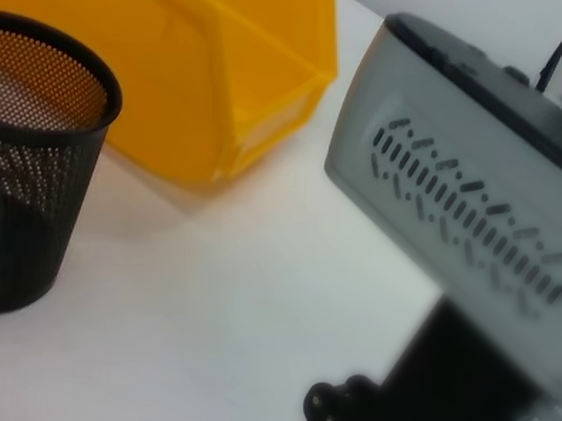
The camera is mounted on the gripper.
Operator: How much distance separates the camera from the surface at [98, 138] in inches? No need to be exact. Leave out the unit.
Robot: 14
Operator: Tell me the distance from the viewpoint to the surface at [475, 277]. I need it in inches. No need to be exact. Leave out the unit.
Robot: 6
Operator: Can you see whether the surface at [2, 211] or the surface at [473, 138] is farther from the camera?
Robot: surface at [2, 211]
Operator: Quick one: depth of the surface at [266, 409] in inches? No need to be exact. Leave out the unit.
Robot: 16
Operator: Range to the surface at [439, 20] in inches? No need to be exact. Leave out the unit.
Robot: 34
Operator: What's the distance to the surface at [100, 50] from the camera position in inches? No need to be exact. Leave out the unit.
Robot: 19
